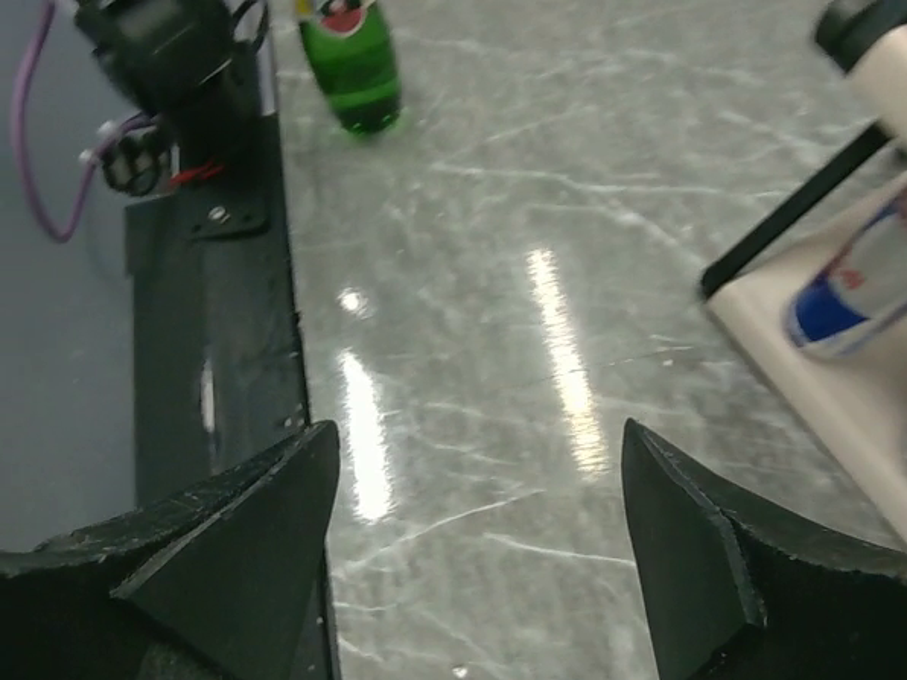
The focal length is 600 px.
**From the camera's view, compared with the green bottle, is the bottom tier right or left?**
right

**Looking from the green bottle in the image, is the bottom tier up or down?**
down

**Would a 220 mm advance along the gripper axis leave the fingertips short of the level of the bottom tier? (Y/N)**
N.

